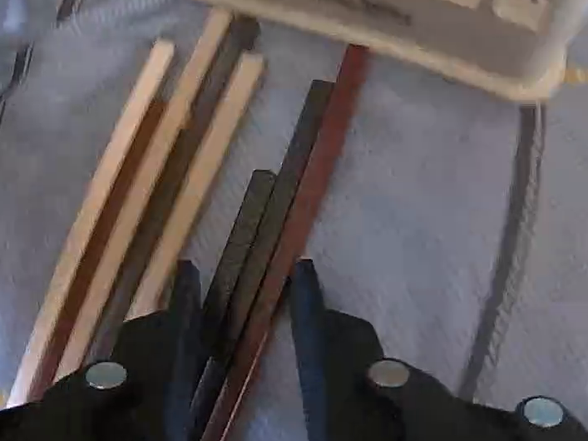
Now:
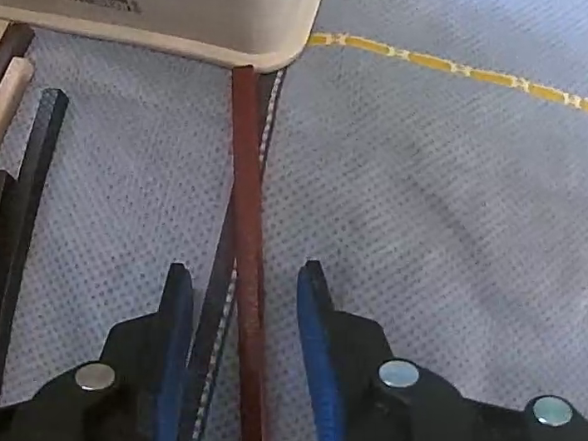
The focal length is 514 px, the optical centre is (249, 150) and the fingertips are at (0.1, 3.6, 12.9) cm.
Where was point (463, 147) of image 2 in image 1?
out of view
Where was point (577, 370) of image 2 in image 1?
out of view
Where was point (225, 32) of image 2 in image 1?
[502, 61]
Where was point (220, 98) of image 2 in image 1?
[488, 127]
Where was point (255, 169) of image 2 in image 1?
[525, 206]
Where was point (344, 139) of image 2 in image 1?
out of view
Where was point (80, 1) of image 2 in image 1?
[338, 4]
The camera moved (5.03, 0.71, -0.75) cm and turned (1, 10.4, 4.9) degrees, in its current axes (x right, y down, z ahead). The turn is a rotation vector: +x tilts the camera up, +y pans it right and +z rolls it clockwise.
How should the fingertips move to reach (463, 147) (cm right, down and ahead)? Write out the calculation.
In image 1: out of view, so can't triangulate
Estimated depth ≈ 14.0 cm
Right of the camera ≈ 6.2 cm
Down from the camera ≈ -0.1 cm
Offset = (right, down, depth) - fingertips = (6.2, -0.1, 14.0) - (0.1, 3.6, 12.9) = (6.1, -3.7, 1.1) cm
If I closed now, would that point be between the fingertips? no
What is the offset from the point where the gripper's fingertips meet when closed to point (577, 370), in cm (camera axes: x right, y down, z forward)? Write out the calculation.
In image 1: out of view, so can't triangulate
Estimated depth ≈ 11.0 cm
Right of the camera ≈ 9.0 cm
Down from the camera ≈ 6.0 cm
Offset = (right, down, depth) - fingertips = (9.0, 6.0, 11.0) - (0.1, 3.6, 12.9) = (8.9, 2.4, -1.9) cm
If I closed now, would that point be between the fingertips? no
